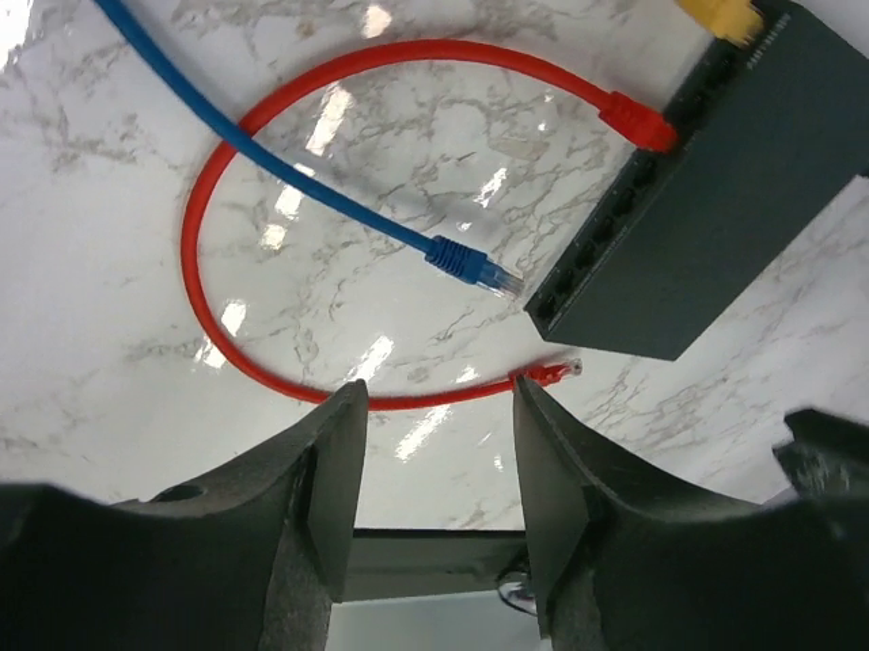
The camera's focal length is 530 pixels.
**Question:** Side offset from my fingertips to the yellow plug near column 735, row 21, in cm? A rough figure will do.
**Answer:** Maybe 10cm to the right.

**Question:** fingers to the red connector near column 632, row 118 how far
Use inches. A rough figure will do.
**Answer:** 5in from the fingertips.

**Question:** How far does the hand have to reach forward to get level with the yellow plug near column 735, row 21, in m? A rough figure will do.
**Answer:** Roughly 0.11m ahead of the tips.

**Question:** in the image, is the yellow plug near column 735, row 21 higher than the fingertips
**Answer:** Yes.

